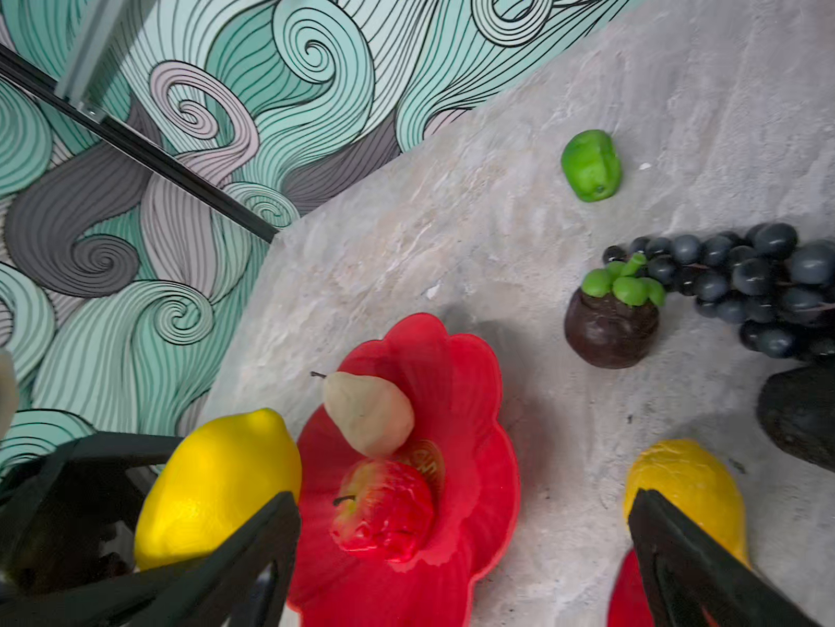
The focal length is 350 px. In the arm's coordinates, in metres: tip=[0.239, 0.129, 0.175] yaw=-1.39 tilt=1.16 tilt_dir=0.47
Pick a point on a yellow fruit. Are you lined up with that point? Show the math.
Yellow fruit: at (235, 462)
Spot straight below the gripper: (616, 540)
Gap right in the image: about -0.114 m
Gap up in the image: about 0.025 m
Image right, in the arm's axes = (cos(yaw), sin(yaw)) = (cos(-1.39), sin(-1.39)) = (0.180, -0.984)
Image up, in the arm's axes = (-sin(yaw), cos(yaw)) = (0.984, 0.180)
Move = gap right * image right + gap up * image up = -0.114 * (0.180, -0.984) + 0.025 * (0.984, 0.180) = (0.004, 0.117) m
Goal = tip + move = (0.239, 0.129) + (0.004, 0.117) = (0.243, 0.246) m
Distance to move = sqrt(0.004^2 + 0.117^2) = 0.117 m
Lined up (within 0.02 m)? 0.117 >= 0.02, so no
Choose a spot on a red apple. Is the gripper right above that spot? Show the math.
Red apple: at (384, 512)
Spot straight below the gripper: (616, 540)
Gap right in the image: about -0.143 m
Gap up in the image: about 0.019 m
Image right, in the arm's axes = (cos(yaw), sin(yaw)) = (cos(-1.39), sin(-1.39)) = (0.180, -0.984)
Image up, in the arm's axes = (-sin(yaw), cos(yaw)) = (0.984, 0.180)
Move = gap right * image right + gap up * image up = -0.143 * (0.180, -0.984) + 0.019 * (0.984, 0.180) = (-0.007, 0.144) m
Goal = tip + move = (0.239, 0.129) + (-0.007, 0.144) = (0.232, 0.273) m
Distance to move = sqrt((-0.007)^2 + 0.144^2) = 0.144 m
Lined up (within 0.02 m)? 0.144 >= 0.02, so no
